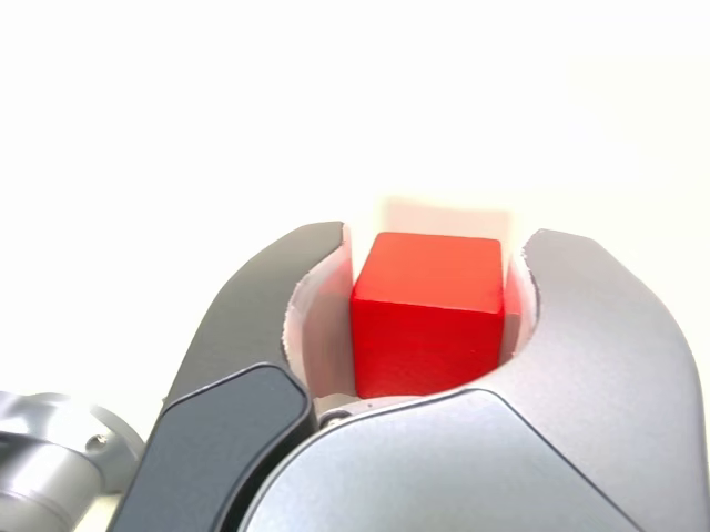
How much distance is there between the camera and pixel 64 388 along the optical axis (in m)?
0.298

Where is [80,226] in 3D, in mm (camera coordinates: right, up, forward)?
(-140, 21, 222)

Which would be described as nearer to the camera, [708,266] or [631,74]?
[631,74]

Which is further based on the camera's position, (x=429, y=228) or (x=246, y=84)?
(x=429, y=228)

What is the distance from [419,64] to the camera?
0.159 meters

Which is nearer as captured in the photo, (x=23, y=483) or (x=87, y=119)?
(x=87, y=119)

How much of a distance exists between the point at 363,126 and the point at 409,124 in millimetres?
19

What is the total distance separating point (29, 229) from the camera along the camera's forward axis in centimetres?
22.9

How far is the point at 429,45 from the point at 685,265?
0.141 m

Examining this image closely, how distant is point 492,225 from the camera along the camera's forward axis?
0.187 m

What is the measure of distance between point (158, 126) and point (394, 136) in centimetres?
10.2

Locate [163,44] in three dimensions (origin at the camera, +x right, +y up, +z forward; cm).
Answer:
(-7.4, 8.8, 16.9)

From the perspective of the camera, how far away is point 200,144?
7.42 inches

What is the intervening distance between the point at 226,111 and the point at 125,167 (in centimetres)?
6.0

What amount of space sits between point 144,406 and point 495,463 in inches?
11.70

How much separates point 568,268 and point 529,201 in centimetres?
10.4

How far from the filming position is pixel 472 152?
0.565 ft

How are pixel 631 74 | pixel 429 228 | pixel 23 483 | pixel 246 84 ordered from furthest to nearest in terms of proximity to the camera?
pixel 23 483 → pixel 429 228 → pixel 246 84 → pixel 631 74

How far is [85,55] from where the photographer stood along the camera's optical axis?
17.6 centimetres

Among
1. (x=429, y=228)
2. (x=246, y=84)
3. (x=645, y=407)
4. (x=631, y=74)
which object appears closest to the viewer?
(x=645, y=407)

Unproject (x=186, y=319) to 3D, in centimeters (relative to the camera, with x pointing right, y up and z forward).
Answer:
(-9.3, -3.0, 24.5)

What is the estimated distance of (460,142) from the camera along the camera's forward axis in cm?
17.1

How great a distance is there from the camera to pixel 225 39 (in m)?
0.165
